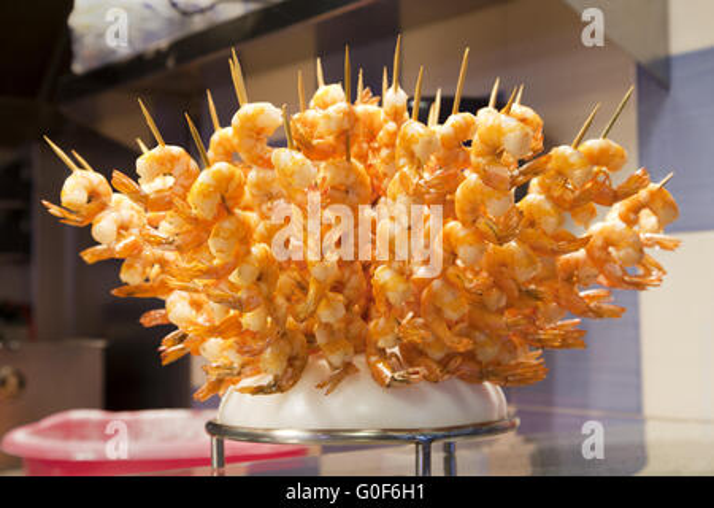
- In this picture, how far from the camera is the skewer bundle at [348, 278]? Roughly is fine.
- 98 cm
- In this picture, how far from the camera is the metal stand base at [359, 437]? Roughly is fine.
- 97 cm
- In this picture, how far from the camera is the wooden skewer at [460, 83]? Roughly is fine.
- 98 cm
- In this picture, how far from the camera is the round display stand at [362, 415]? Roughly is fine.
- 99 cm
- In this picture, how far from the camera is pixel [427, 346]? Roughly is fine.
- 100 cm
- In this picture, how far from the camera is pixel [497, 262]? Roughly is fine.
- 99 cm
